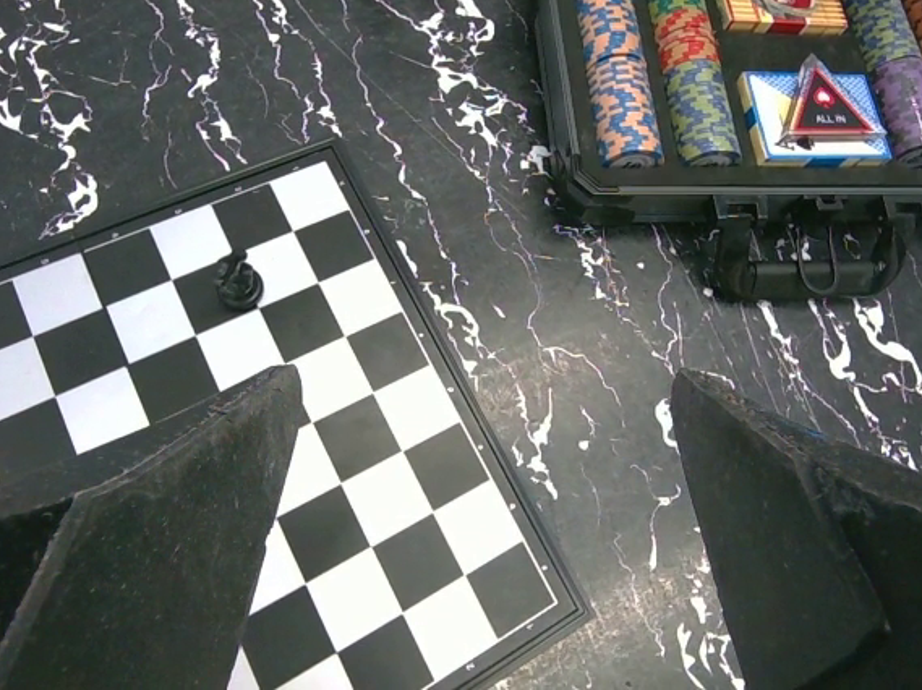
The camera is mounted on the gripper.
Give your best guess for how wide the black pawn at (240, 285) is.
24 millimeters
